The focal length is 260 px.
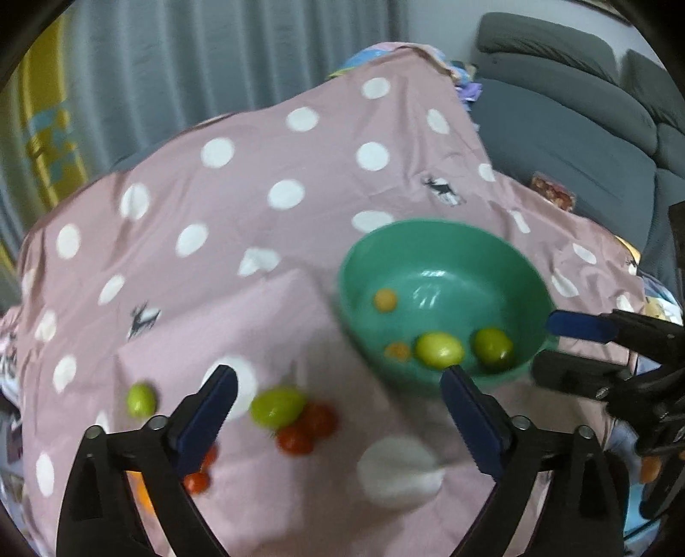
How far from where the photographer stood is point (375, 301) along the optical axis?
290 millimetres

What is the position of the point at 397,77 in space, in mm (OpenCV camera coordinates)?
(136, -506, 458)

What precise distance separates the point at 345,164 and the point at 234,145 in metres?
0.239

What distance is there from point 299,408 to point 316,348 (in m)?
0.061

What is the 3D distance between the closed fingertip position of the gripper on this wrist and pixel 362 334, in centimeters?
5.7

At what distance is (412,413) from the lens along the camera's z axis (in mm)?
193

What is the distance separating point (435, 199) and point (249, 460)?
20.03 inches

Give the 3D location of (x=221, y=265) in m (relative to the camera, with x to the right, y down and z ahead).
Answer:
(-0.182, -0.041, 0.377)

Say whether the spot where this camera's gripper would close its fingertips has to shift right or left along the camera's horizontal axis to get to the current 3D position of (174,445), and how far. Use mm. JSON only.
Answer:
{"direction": "left", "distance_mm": 48}

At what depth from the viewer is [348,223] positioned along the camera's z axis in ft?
1.406

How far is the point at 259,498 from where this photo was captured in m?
0.165

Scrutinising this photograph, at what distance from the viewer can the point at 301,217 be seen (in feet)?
1.478

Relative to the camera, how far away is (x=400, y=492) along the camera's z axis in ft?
0.489

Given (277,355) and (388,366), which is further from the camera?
(277,355)

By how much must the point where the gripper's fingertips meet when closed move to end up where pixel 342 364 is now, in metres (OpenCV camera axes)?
(0.002, 0.029, 0.096)

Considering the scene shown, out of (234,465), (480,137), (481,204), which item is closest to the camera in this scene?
(234,465)

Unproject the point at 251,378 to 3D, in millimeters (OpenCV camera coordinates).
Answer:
(-89, 86, 247)

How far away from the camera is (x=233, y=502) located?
0.161 metres

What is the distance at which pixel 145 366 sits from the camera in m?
0.246

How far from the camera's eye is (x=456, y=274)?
307 mm

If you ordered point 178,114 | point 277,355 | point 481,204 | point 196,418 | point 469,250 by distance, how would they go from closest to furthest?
point 196,418 → point 277,355 → point 469,250 → point 481,204 → point 178,114

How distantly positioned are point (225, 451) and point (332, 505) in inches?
4.31

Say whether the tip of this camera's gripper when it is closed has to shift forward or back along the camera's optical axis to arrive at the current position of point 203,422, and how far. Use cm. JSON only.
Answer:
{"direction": "back", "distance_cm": 5.8}

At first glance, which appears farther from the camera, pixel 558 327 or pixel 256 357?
pixel 256 357

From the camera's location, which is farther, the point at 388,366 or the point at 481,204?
the point at 481,204

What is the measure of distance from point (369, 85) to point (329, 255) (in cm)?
46.1

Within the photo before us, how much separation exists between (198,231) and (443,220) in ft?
1.354
